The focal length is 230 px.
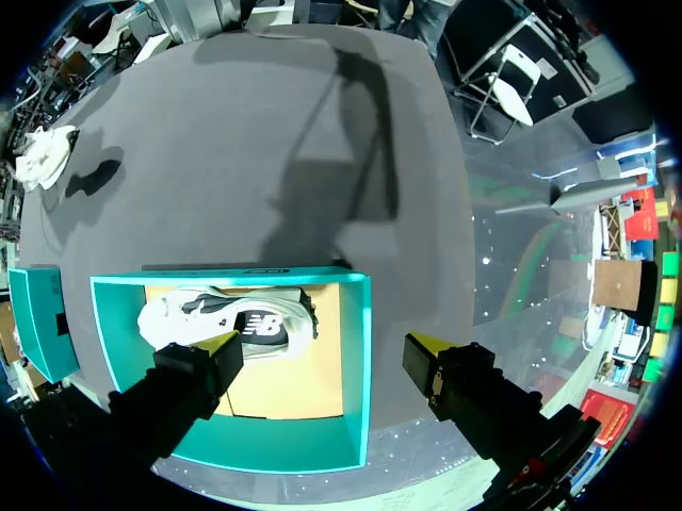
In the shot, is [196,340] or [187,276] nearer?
[187,276]

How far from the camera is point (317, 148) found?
35.4 cm

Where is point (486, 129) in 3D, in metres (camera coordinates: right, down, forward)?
(1.234, -1.013, 1.298)

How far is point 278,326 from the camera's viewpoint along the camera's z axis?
0.293 m

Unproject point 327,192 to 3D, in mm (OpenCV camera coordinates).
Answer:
(-9, -102, 357)

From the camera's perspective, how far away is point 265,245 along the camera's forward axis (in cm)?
34.2

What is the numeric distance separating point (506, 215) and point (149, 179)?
1.953 meters

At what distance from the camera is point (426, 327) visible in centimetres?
38.3

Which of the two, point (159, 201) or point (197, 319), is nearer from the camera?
point (197, 319)

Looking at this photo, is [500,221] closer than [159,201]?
No

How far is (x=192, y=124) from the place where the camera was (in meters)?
0.319

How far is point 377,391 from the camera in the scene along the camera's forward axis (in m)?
0.368

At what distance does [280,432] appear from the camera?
29.6 cm

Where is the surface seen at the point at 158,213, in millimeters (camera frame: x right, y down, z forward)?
(-316, -75, 312)

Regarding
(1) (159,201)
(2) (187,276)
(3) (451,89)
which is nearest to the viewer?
(2) (187,276)

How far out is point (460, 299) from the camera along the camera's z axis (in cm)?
39.5

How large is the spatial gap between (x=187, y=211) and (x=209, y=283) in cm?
20.6

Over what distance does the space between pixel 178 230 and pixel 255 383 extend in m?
0.296

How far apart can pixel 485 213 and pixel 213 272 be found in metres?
1.593

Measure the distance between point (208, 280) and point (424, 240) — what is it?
0.344 meters

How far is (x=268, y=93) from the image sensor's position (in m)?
0.340

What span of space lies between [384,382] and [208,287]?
0.346 metres

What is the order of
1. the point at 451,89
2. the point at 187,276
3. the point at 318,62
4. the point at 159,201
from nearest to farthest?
1. the point at 187,276
2. the point at 159,201
3. the point at 318,62
4. the point at 451,89
